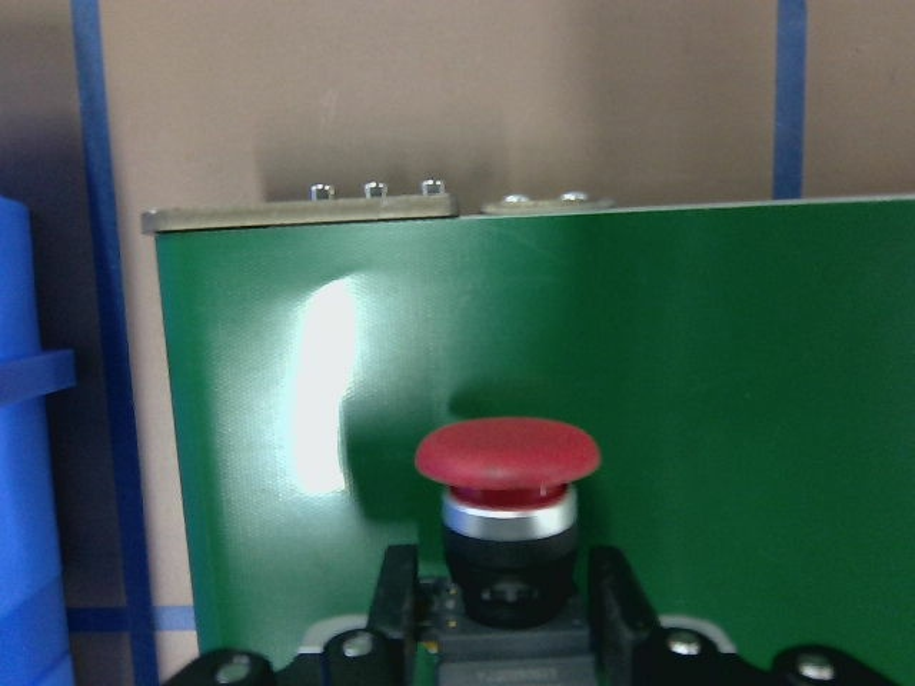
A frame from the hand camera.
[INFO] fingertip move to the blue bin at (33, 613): Left by 16.3 centimetres, down by 4.5 centimetres, forward by 6.5 centimetres
